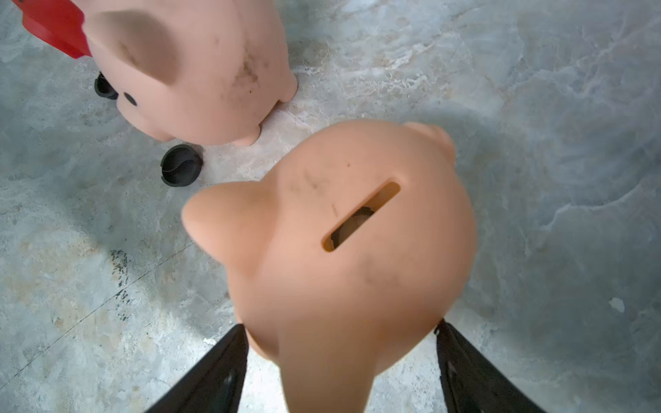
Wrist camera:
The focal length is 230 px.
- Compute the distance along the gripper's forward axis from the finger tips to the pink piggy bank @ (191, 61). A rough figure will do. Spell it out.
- Seven centimetres
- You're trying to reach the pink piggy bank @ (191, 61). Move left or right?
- Left
